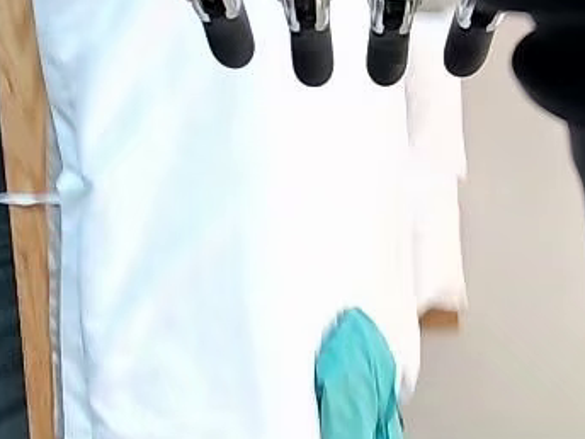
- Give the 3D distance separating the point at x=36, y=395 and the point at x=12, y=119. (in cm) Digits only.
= 31
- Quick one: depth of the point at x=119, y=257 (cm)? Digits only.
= 57
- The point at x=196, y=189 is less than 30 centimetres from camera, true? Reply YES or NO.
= NO
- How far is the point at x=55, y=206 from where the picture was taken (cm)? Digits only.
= 64
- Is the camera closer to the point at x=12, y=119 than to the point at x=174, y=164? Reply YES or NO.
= NO
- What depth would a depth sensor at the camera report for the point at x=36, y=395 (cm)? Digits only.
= 67
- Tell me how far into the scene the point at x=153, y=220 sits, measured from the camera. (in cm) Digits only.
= 56
